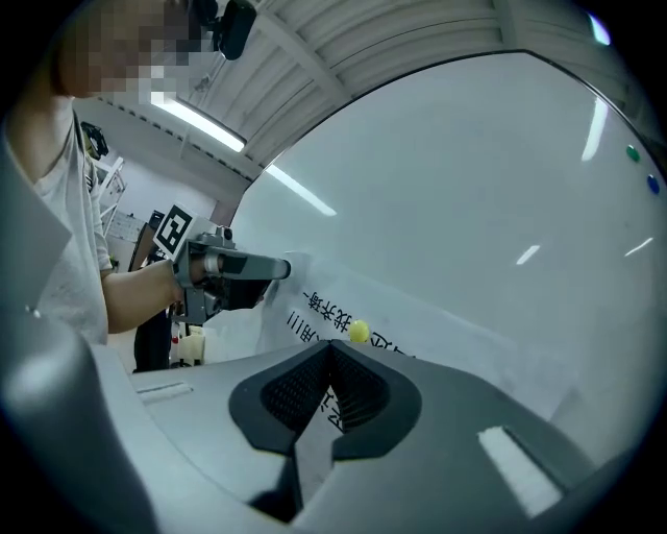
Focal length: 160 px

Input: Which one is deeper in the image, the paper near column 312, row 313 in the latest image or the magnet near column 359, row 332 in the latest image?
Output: Looks like the paper.
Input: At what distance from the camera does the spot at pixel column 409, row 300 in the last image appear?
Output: Maybe 11.0 centimetres.
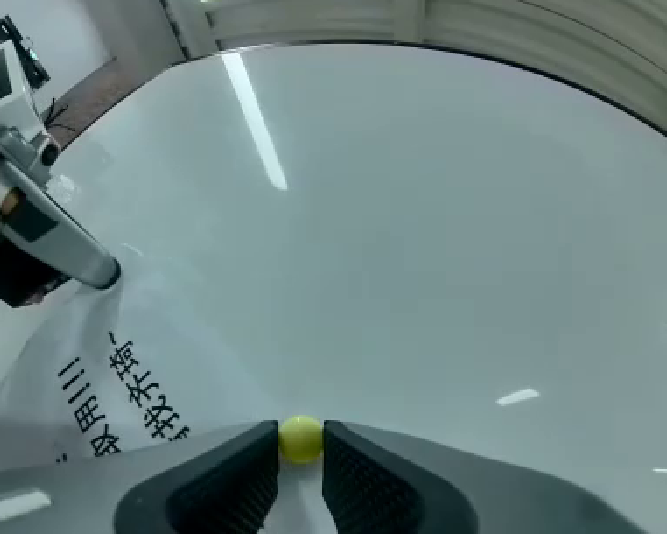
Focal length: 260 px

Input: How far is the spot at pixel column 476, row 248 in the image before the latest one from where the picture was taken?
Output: The camera is 8.9 centimetres from the spot at pixel column 476, row 248 in the image before the latest one.
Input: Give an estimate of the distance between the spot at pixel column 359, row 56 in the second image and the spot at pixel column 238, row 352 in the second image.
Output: Close to 41.6 centimetres.
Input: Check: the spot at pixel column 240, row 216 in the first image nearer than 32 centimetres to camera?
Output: No.
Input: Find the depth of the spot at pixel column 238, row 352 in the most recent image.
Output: Looks like 12.2 centimetres.
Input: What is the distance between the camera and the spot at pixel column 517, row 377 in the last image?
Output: About 10.2 centimetres from the camera.
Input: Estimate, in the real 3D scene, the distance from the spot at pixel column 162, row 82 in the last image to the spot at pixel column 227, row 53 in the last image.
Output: ~15.8 centimetres
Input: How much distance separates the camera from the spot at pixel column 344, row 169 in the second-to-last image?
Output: Close to 21.6 centimetres.
